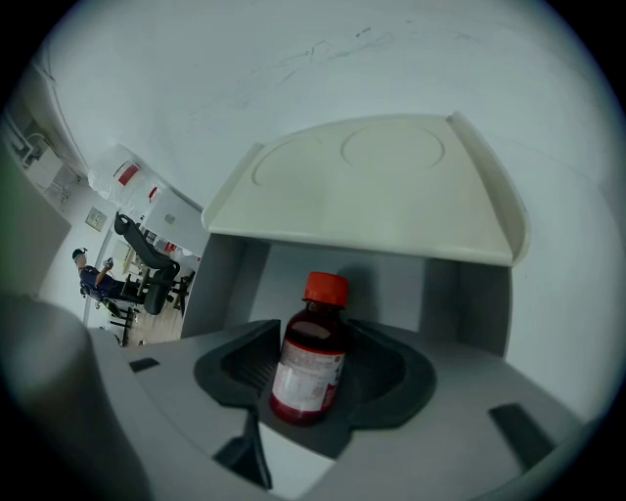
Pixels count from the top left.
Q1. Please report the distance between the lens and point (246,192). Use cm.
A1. About 13.0 cm.

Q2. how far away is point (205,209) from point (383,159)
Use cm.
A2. About 16.7 cm.

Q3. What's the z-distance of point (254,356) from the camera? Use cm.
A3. About 6.2 cm.

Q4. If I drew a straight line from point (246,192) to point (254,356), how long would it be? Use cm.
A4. About 13.4 cm.

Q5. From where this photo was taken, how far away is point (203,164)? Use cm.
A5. About 43.2 cm.

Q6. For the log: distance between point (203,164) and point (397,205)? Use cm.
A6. About 65.6 cm.

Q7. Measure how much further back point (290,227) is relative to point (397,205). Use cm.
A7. About 2.2 cm.

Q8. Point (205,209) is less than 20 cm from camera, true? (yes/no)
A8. Yes.

